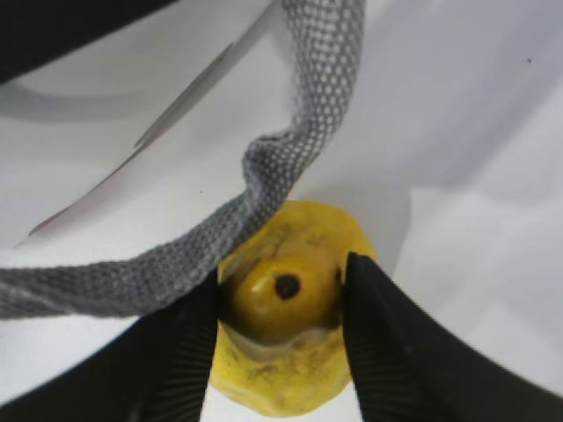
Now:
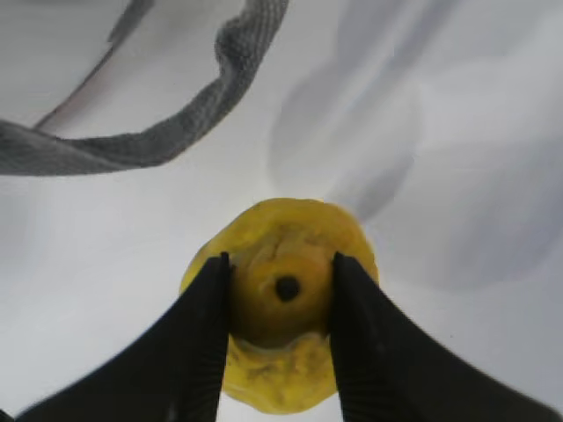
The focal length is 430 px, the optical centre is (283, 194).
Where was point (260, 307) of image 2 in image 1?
moved
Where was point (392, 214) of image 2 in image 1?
hidden
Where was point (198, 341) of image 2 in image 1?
on the gripper
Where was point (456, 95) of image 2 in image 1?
[525, 222]
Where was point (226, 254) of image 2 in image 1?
on the gripper
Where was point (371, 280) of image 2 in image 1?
on the gripper
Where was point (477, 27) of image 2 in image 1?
[551, 146]
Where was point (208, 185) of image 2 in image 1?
hidden
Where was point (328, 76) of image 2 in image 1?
[371, 185]
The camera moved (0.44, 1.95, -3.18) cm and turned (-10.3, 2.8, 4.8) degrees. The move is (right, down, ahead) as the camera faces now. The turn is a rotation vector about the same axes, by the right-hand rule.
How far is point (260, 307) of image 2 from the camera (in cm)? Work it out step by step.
In image 1: it moved, so can't triangulate
Estimated depth ≈ 10.4 cm
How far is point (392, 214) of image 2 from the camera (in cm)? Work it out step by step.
In image 1: hidden, so can't triangulate
Estimated depth ≈ 21.9 cm
